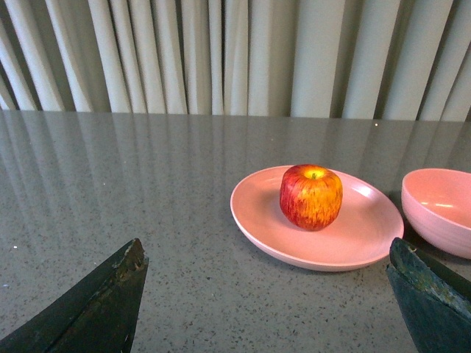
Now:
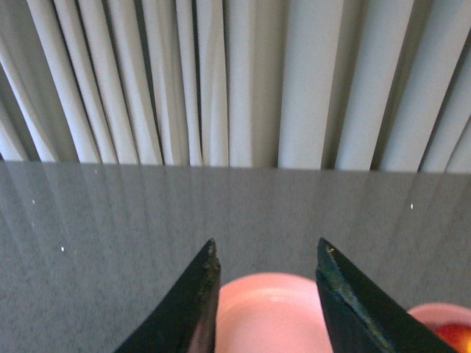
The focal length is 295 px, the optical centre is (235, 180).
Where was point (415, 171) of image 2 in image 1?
[414, 120]
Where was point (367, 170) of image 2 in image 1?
[371, 119]
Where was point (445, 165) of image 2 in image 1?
[440, 115]
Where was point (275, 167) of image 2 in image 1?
[288, 116]
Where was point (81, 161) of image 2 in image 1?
[113, 111]
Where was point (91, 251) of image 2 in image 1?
[137, 164]
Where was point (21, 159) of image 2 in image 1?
[60, 109]
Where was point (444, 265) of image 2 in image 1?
hidden
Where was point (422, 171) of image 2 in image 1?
[420, 120]
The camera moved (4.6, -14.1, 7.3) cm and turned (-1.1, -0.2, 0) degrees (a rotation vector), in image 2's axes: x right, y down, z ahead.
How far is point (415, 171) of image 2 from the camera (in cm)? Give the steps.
In image 1: (414, 120)
Lens distortion: small
Without the rotation = (414, 120) rotated by (1.1, 0.2, 0) degrees = (416, 114)
Shift in y = 114 - 171 = -57 px
Pixels from centre = 114 - 180 = -66 px
Depth = (focal length * move down - pixels from centre * move ahead) / shift = (295 * (-14.1) - (-66) * 7.3) / (-57) = (-4159.5 - (-481.8)) / (-57) = -3677.7 / (-57) = 64.5 cm
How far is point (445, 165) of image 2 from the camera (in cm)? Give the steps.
In image 1: (440, 115)
Lens distortion: small
Without the rotation = (440, 115) rotated by (1.1, 0.2, 0) degrees = (442, 109)
Shift in y = 109 - 165 = -56 px
Pixels from centre = 109 - 180 = -71 px
Depth = (focal length * move down - pixels from centre * move ahead) / shift = (295 * (-14.1) - (-71) * 7.3) / (-56) = (-4159.5 - (-518.3)) / (-56) = -3641.2 / (-56) = 65.0 cm
